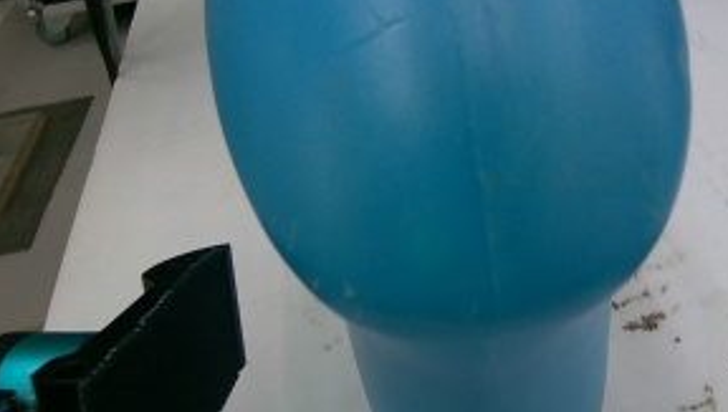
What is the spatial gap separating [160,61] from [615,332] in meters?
0.344

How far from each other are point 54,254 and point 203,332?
1.269m

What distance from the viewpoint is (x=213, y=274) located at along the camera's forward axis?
0.095 metres

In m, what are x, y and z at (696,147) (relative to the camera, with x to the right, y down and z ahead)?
(0.154, -0.027, 0.238)

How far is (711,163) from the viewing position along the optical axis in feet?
0.755

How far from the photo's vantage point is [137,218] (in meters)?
0.286

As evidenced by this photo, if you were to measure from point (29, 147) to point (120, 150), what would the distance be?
4.425 feet

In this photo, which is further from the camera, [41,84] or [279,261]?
[41,84]

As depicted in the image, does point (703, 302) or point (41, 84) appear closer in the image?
point (703, 302)

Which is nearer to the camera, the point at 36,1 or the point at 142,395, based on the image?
the point at 142,395

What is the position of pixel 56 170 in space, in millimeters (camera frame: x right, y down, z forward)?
(-733, -83, 1416)

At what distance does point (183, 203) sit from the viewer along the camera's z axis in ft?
0.941

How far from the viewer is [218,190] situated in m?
0.288

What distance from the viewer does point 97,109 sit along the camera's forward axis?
1580mm

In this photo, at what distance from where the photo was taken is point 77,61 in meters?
1.805

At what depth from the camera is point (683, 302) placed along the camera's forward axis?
7.38 inches

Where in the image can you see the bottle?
[451,183]

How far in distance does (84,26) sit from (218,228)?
6.600 feet
